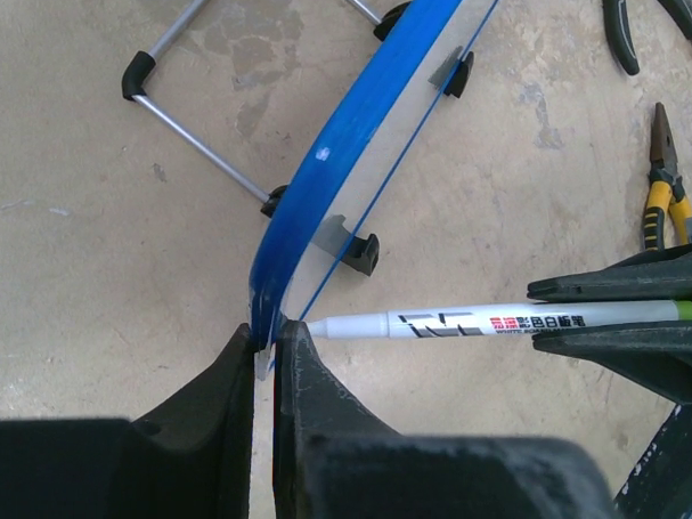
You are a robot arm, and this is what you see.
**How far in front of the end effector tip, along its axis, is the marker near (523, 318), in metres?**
0.007 m

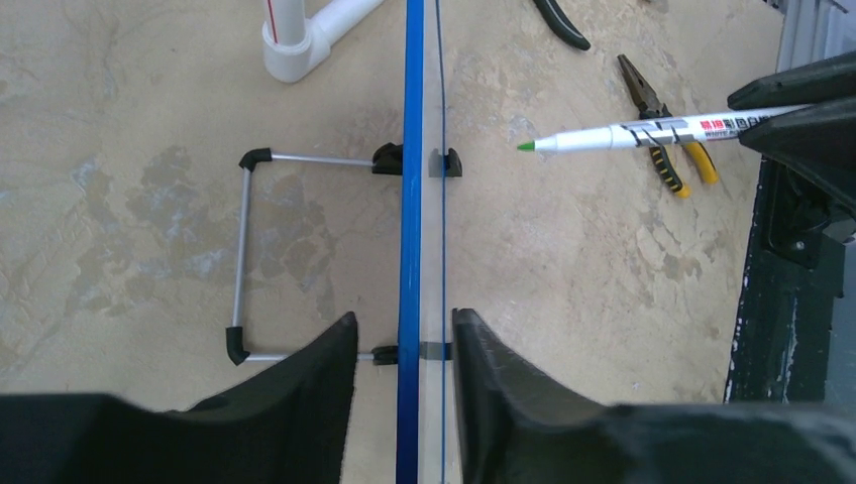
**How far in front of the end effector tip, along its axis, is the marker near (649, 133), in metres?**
0.063 m

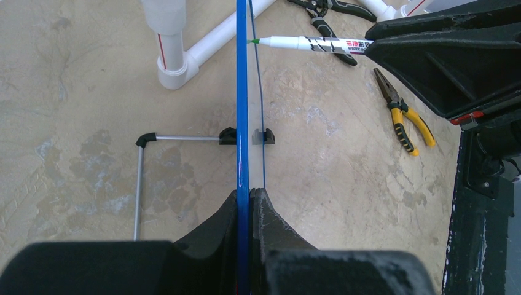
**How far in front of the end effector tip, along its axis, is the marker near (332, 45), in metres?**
0.096 m

